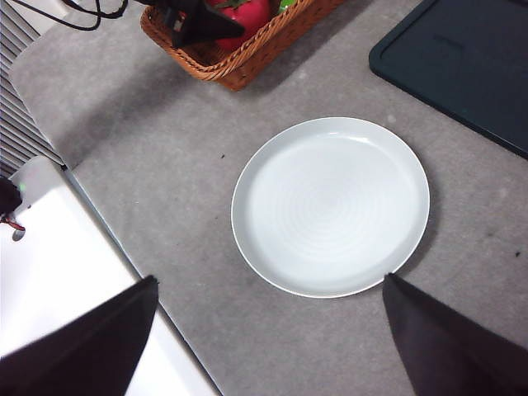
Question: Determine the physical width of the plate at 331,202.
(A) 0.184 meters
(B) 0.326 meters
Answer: (A)

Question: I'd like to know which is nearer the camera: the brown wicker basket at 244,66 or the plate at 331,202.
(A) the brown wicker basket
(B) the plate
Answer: (B)

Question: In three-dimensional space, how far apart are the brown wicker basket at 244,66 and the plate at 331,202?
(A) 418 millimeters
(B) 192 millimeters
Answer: (B)

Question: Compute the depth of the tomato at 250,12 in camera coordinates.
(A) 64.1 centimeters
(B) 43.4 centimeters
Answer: (B)

